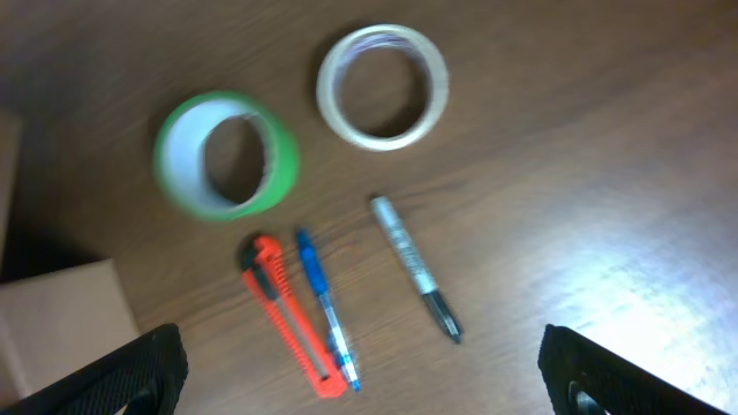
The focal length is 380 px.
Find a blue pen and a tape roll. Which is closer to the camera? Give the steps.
Blue pen: at (308, 254), depth ~ 30.6 cm
Tape roll: at (219, 105), depth ~ 27.0 cm
Compare the depths: 27.0 < 30.6
Answer: tape roll
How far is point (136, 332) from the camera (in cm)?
32.9
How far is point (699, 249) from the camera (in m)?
0.30
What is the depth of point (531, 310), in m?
0.31
